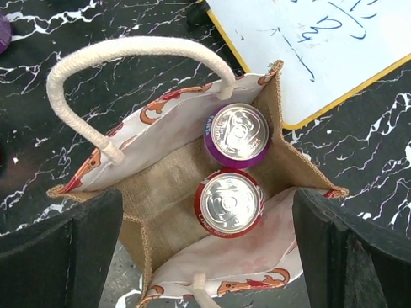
Prompt: What forward advance puts the fingertips level with the canvas bag at [158, 196]?
a: 233 millimeters
b: 135 millimeters
Response: b

Prompt: Tell me whether the canvas bag at [158, 196] is left or right of the end effector.
a: right
b: left
Response: b

